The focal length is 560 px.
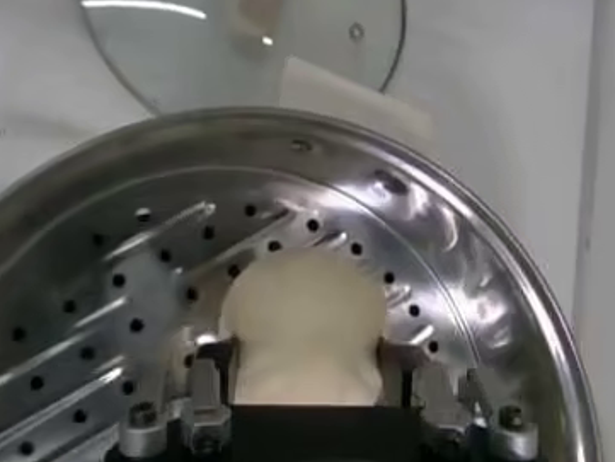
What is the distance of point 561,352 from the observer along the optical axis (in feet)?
0.861

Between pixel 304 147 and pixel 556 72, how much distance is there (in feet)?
1.275

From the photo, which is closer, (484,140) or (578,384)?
(578,384)

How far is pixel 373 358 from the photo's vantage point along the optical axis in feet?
0.762

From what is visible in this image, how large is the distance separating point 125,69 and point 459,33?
1.005ft

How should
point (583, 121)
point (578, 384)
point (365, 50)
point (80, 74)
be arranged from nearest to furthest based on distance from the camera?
point (578, 384), point (80, 74), point (365, 50), point (583, 121)

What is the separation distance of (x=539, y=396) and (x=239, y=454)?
0.578 feet

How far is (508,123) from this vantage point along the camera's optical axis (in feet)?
1.732

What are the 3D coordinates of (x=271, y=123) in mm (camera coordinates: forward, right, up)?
(272, -18, 53)

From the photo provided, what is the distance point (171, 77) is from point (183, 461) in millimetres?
343

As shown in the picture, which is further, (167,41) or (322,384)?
(167,41)

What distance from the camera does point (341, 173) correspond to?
28.4 centimetres

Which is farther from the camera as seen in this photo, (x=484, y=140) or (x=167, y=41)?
(x=484, y=140)

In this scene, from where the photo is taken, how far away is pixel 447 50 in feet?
1.692

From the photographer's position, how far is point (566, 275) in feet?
1.725

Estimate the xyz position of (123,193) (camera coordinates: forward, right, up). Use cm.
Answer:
(26.8, -9.0, 1.8)

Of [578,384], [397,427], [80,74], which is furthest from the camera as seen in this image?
[80,74]

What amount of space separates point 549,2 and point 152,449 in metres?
0.585

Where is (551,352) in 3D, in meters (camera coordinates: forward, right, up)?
(0.263, 0.112, -0.056)

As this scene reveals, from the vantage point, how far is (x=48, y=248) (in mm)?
260

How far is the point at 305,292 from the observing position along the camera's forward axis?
23.5 centimetres

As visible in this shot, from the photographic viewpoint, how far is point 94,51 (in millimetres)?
410

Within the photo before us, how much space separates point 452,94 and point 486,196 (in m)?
0.098
